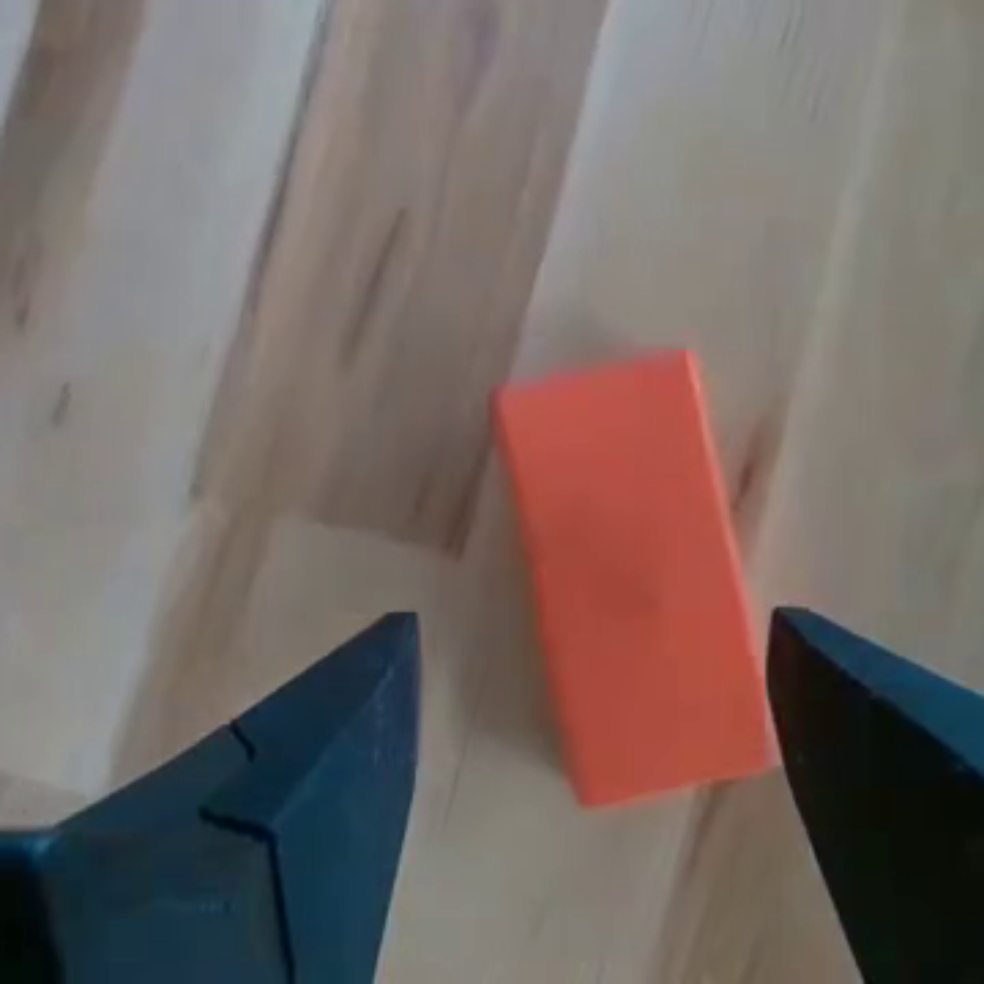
### How far away from the viewer does the orange block sit?
Options: 0.043 metres | 0.125 metres | 0.073 metres
0.125 metres

### Determine the physical width of the orange block.
Options: 0.018 metres | 0.044 metres | 0.012 metres | 0.029 metres
0.029 metres

### Okay, and how long is the orange block?
Options: 0.038 metres | 0.060 metres | 0.024 metres | 0.016 metres
0.060 metres

